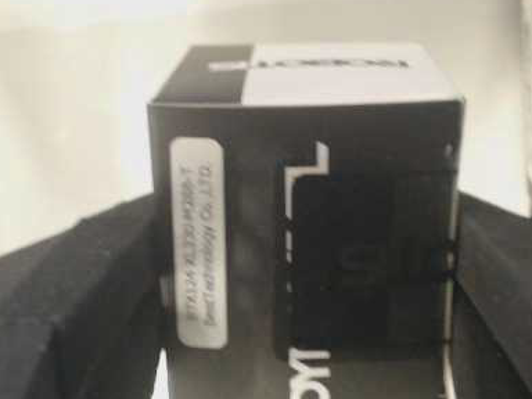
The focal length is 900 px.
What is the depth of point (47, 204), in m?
0.225
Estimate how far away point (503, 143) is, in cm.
21.1
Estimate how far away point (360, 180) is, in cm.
12.7
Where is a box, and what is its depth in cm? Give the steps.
Position in the image: (305, 160)
Edge pixels: (160, 243), (453, 243)
Apparent size = 453 - 160 = 293 px
True size: about 4.3 cm
Distance from the camera = focal length * true size / apparent size = 900 * 4.3 / 293 = 13.2 cm
